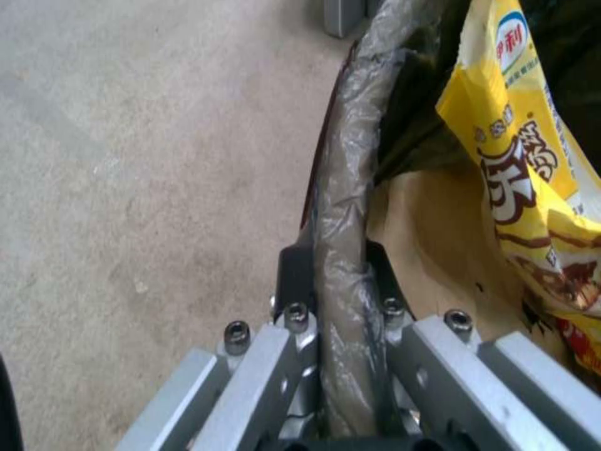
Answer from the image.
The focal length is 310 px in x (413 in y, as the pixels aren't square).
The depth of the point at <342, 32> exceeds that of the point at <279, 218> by 19 centimetres.
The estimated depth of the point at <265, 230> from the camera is 49 centimetres.
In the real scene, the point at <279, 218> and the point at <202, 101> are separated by 27 centimetres, point to point.
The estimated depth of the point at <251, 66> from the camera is 66 centimetres.
